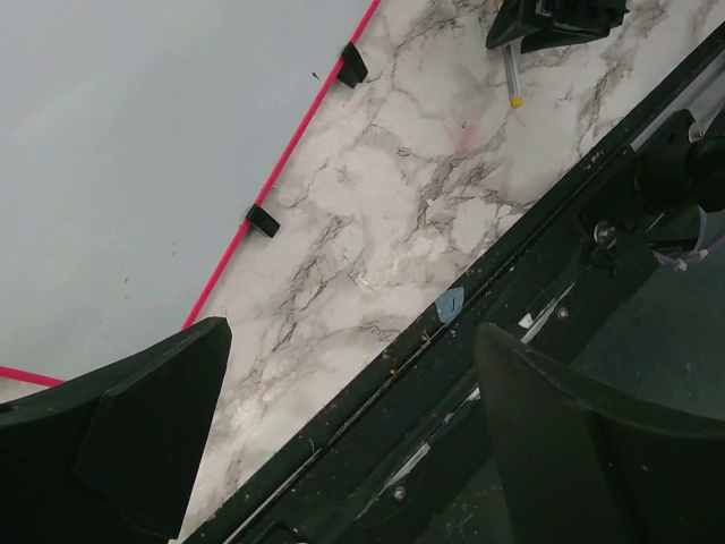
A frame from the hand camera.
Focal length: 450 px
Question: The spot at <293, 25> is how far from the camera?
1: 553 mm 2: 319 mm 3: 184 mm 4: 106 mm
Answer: 2

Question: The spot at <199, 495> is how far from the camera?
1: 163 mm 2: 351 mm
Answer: 2

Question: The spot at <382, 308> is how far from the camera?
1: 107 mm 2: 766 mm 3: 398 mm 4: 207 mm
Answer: 3

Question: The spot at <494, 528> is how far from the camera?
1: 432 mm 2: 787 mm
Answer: 1

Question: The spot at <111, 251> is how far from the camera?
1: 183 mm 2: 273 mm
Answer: 2

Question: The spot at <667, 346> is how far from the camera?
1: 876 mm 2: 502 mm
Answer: 2

